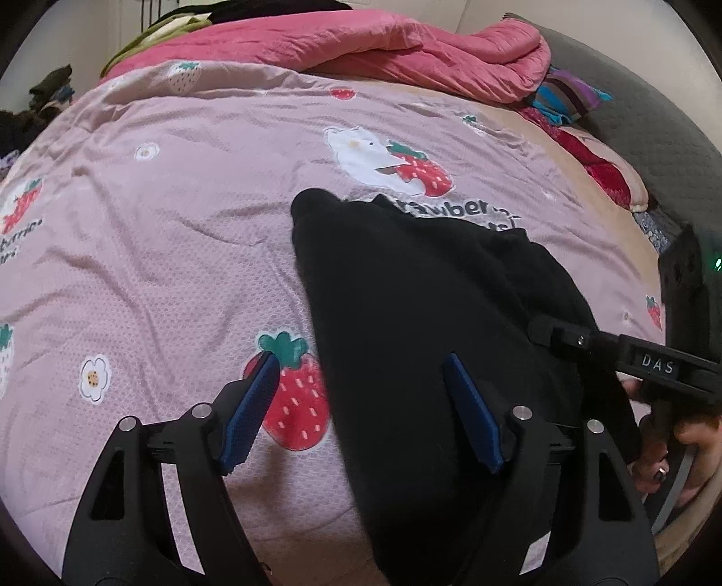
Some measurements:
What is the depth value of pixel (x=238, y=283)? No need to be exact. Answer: 18 centimeters.
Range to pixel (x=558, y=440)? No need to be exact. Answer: 6 centimeters.
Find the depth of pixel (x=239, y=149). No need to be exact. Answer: 26 centimeters.
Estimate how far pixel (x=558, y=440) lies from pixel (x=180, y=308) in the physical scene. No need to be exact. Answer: 21 centimeters.
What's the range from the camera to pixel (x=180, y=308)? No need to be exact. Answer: 16 centimeters.
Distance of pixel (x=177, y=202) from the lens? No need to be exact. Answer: 20 centimeters.
